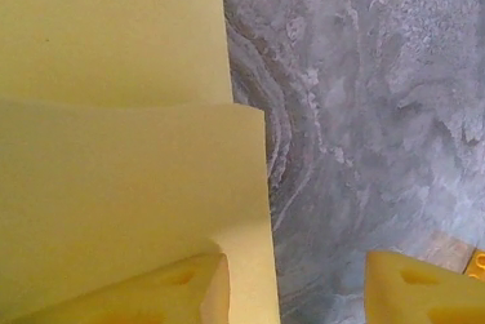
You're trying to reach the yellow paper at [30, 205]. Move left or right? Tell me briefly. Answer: From what I can see, left.
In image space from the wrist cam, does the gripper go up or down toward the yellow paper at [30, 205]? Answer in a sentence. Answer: Camera frame says up.
